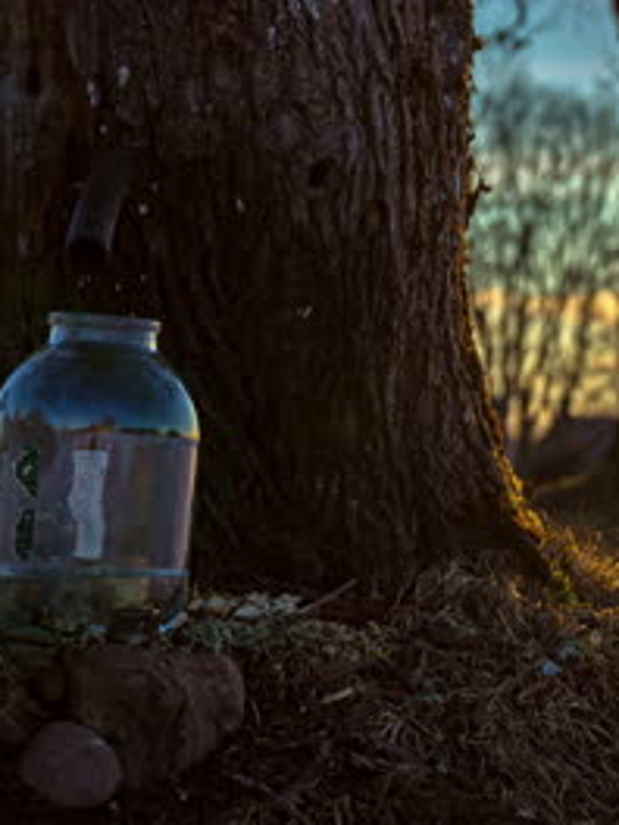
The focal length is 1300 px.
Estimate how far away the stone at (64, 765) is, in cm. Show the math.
Edges: (18, 769), (123, 770)
Actual size ≈ 19.8 cm
Size in the image = sqrt((123 - 18)^2 + (770 - 769)^2) = 105 px
Depth = focal length * actual size / size in the image = 1300 * 19.8 / 105 = 245.1 cm
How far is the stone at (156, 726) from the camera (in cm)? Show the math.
Edges: (68, 709), (245, 709)
Actual size ≈ 34.8 cm
Size in the image = 245 - 68 = 177 px
Depth = focal length * actual size / size in the image = 1300 * 34.8 / 177 = 255.6 cm
